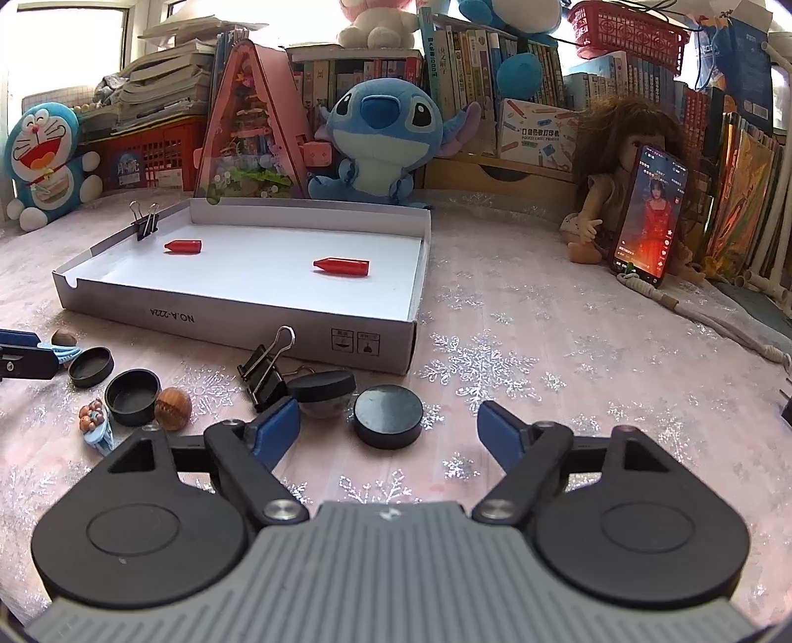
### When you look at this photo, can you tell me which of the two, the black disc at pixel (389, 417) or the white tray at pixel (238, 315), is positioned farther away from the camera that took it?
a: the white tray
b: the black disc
a

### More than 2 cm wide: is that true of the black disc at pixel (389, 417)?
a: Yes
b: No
a

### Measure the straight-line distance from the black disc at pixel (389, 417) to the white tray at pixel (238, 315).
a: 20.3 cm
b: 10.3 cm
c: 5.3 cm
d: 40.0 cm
b

